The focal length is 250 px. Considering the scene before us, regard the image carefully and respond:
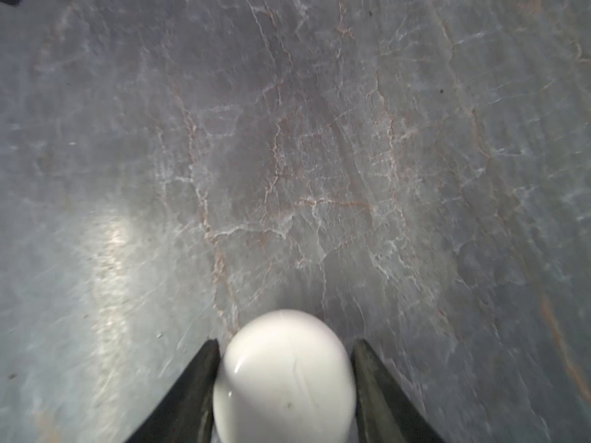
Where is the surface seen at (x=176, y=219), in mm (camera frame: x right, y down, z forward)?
(-67, -1, 136)

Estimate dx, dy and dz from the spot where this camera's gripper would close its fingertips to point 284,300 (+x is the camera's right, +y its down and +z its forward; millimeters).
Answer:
(0, -7, 40)

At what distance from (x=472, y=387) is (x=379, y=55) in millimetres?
189

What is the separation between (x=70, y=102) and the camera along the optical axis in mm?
138

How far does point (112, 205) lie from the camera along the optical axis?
134 millimetres

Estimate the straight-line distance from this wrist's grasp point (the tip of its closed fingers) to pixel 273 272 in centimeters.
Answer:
4.7

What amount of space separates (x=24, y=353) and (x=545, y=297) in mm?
281

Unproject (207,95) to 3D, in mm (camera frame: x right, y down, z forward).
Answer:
(-54, -73, 147)

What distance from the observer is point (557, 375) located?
0.145 metres

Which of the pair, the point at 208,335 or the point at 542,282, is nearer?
the point at 208,335

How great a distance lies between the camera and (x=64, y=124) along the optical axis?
0.137 m

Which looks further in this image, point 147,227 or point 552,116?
point 552,116

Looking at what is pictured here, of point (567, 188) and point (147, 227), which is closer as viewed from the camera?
point (147, 227)

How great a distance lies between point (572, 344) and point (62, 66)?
0.332 meters

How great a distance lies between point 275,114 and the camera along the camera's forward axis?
0.149m

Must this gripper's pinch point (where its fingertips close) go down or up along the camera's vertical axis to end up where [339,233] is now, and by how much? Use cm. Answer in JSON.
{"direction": "up", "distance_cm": 4.1}

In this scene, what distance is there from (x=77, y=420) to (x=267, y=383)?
4.50 inches

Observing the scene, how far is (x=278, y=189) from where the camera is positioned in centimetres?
14.4

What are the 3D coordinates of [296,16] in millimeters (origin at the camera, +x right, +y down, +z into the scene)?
(0, -127, 159)

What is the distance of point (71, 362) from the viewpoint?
122mm

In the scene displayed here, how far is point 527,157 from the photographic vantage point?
0.161m

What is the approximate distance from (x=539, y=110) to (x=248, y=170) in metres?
0.190

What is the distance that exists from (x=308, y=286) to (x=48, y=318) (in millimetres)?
136

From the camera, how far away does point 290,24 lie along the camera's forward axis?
0.158m

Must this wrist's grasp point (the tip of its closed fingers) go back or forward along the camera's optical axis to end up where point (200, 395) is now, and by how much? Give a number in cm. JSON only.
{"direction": "back", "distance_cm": 2.1}
